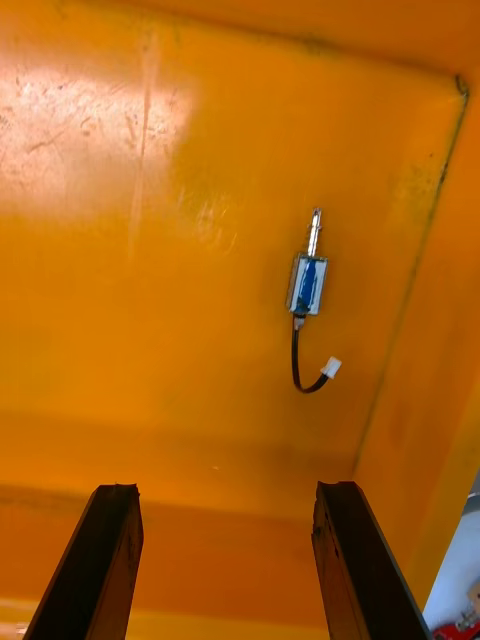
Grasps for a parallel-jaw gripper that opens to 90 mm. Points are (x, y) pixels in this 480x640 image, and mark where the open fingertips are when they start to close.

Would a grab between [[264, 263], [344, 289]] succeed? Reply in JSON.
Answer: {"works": true}

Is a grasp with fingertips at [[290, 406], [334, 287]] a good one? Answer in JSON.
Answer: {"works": false, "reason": "slips"}

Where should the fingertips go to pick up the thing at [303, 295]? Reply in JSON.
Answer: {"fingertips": [[268, 276], [338, 286]]}

